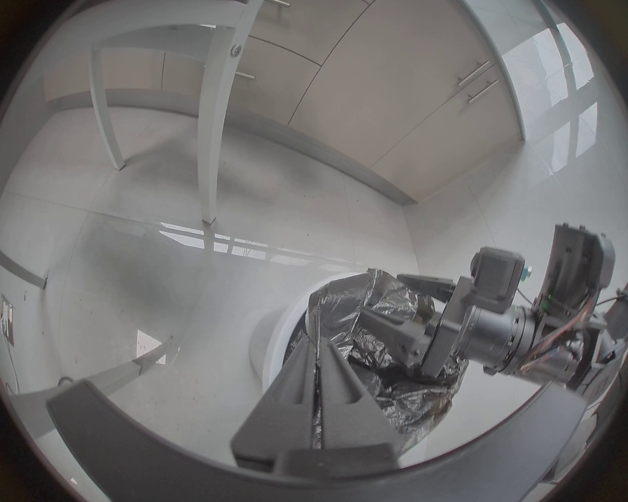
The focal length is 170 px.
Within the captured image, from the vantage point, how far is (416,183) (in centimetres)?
72.1

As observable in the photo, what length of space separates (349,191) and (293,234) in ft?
1.272

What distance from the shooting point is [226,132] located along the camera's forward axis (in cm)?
49.3

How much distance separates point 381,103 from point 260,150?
44.3 centimetres

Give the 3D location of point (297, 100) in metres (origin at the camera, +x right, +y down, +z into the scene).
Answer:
(-0.049, -0.460, 0.411)

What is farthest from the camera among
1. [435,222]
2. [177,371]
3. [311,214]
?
[435,222]

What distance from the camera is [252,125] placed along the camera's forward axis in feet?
1.704

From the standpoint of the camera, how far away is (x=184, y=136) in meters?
0.402

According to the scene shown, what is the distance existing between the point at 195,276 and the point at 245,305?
0.424ft

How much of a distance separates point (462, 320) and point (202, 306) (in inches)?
15.93

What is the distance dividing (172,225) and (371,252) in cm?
64.6

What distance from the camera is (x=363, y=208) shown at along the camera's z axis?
726mm

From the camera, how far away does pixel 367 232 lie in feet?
2.228

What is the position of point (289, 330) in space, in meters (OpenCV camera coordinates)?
(-0.022, 0.073, 0.146)

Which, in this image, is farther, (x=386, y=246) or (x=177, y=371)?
(x=386, y=246)

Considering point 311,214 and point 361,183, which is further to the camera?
point 361,183

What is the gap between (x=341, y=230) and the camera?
1.972 feet

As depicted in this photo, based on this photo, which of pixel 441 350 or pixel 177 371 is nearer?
pixel 441 350

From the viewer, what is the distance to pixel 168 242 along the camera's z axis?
30.8 centimetres

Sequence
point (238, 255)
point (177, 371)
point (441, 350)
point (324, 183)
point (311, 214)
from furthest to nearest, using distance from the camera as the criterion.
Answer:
point (324, 183)
point (311, 214)
point (238, 255)
point (177, 371)
point (441, 350)

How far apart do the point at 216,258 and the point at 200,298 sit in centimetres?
9.8

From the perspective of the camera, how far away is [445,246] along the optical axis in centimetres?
69.8

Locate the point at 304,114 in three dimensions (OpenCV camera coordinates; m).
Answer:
(-0.032, -0.443, 0.455)
